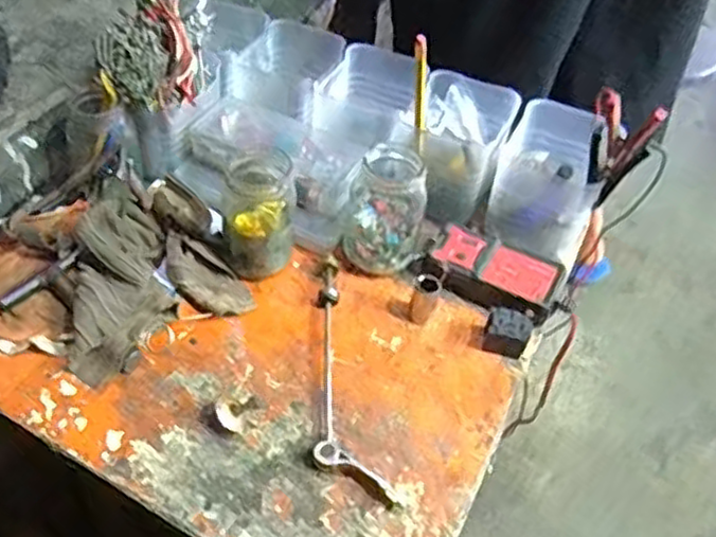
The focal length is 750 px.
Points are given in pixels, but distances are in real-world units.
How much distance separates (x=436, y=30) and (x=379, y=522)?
663mm

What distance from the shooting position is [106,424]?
20.89 inches

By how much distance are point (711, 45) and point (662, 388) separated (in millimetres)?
1102

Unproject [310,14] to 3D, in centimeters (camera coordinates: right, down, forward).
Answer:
(-6.9, -36.1, 103.7)

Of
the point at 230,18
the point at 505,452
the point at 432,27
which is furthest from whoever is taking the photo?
the point at 505,452

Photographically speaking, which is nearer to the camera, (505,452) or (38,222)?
(38,222)

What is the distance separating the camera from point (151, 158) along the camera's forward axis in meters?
0.68

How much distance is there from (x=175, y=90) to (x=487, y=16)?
0.46 meters

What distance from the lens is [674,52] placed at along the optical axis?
996mm

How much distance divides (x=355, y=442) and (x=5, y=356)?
27.6 cm

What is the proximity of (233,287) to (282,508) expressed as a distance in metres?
0.20

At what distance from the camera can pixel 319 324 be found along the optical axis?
2.014ft

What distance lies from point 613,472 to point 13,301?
2.795 feet

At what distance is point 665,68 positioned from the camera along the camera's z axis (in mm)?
1010

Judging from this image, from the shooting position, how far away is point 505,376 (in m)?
0.60

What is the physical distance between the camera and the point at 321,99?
28.14 inches

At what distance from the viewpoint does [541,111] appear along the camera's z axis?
702mm

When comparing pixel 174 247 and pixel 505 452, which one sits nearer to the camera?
pixel 174 247

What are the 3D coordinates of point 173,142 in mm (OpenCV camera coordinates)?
(-177, -120, 688)

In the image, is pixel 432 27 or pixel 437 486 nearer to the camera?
pixel 437 486

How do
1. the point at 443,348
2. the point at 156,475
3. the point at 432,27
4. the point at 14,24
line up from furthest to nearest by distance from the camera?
the point at 432,27
the point at 14,24
the point at 443,348
the point at 156,475

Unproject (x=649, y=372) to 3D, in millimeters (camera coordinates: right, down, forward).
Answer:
(441, 156, 1240)

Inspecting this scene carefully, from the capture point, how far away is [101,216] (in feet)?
2.01
